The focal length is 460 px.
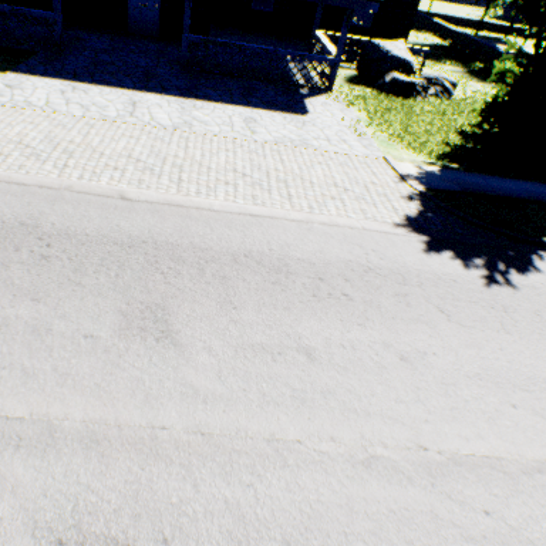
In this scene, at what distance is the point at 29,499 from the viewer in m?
3.63

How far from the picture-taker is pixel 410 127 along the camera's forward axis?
13.9 m

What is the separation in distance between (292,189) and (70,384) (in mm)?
5862

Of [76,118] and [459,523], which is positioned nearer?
[459,523]

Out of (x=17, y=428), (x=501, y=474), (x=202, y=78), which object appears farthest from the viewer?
(x=202, y=78)

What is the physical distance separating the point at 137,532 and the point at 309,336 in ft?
9.91

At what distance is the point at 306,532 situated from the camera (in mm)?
3956

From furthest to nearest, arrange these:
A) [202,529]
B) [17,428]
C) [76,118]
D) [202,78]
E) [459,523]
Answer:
[202,78]
[76,118]
[459,523]
[17,428]
[202,529]

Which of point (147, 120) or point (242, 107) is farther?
point (242, 107)

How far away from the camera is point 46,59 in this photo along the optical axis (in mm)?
13225

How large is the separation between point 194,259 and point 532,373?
15.6ft

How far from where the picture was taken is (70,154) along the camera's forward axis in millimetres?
8465

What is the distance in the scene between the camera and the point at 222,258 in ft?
22.4

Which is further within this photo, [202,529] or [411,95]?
[411,95]

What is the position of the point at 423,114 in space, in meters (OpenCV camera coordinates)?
(4.83, -5.20, 15.32)

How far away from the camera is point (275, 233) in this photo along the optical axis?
25.2 feet

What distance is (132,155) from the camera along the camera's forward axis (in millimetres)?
8888

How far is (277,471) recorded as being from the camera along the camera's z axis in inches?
171

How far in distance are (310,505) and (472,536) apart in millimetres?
1471

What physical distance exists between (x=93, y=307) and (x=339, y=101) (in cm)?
1197

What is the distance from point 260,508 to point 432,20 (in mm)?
38160

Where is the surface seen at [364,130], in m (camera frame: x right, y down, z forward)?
(2.53, -4.06, 13.12)

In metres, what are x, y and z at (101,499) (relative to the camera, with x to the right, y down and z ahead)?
(-1.46, 1.92, 3.77)
